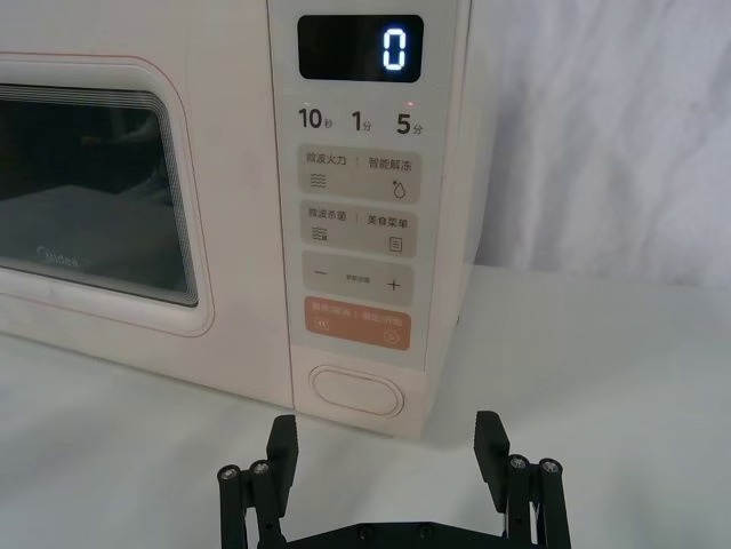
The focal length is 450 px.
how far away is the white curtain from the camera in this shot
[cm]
52.0 cm
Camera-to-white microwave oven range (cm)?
22.5 cm
